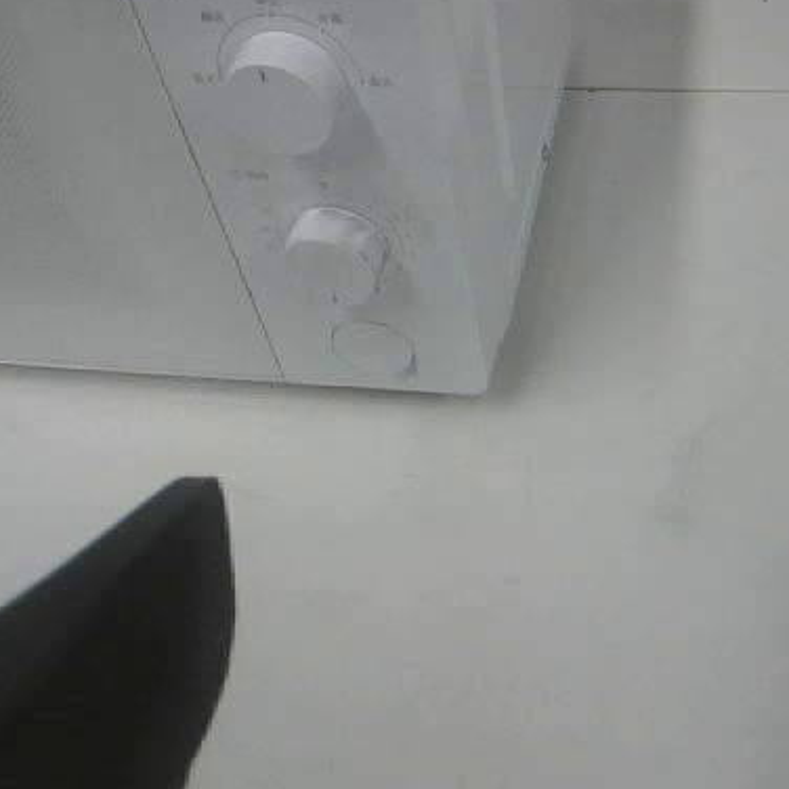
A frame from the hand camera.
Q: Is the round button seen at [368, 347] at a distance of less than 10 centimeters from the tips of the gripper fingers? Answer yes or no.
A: no
